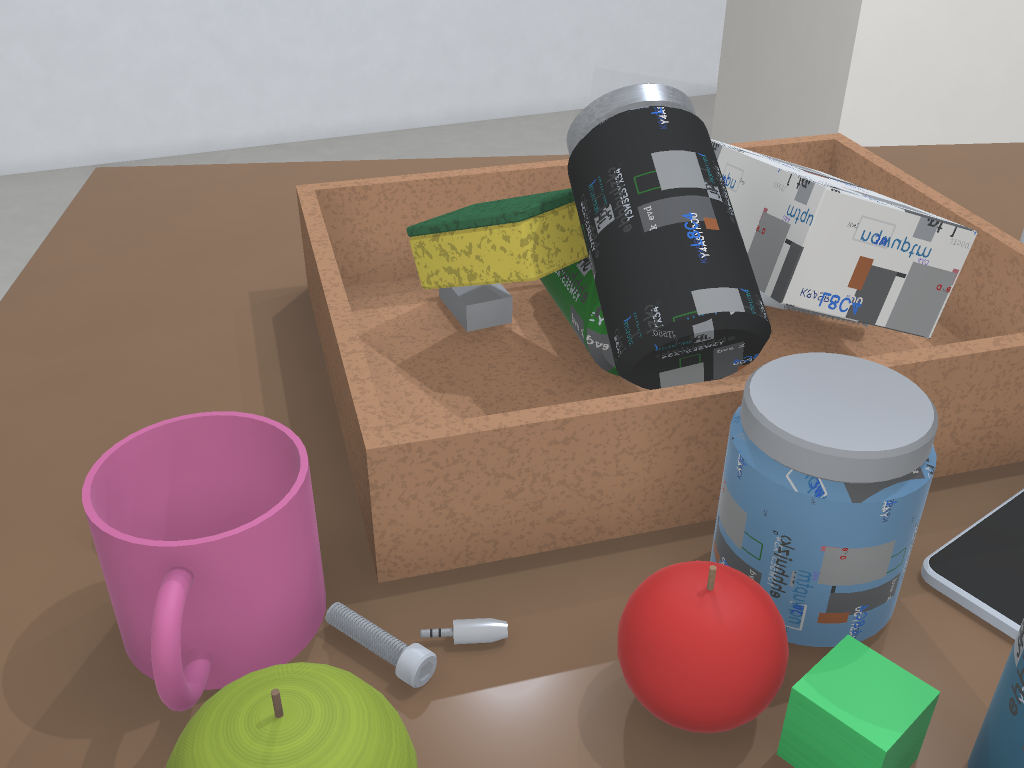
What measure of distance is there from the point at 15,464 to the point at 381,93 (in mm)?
2651

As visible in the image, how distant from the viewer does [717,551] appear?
0.44m

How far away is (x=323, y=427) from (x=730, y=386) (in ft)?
0.75

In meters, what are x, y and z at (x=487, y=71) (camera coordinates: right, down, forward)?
(-0.075, -0.960, 3.096)

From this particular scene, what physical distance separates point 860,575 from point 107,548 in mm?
289

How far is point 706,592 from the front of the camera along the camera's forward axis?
369 mm

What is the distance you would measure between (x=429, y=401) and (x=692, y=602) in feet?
0.81

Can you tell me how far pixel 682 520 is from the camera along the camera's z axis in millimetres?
488

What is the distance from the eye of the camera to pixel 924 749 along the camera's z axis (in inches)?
15.05

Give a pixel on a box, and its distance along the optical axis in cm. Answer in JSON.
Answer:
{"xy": [842, 244], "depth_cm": 52.1}

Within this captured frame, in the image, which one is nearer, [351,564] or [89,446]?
[351,564]

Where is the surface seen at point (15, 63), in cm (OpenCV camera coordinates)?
(-129.7, -83.7, 263.3)

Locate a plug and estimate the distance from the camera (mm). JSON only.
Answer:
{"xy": [471, 631], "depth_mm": 420}

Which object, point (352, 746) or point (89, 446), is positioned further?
point (89, 446)

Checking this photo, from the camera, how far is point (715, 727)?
36.6 cm

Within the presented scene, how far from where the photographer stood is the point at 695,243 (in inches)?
18.86

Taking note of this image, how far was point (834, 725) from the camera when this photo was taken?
13.82 inches

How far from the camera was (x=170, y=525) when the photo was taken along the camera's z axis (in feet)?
1.48

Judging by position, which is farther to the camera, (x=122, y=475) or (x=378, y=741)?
(x=122, y=475)
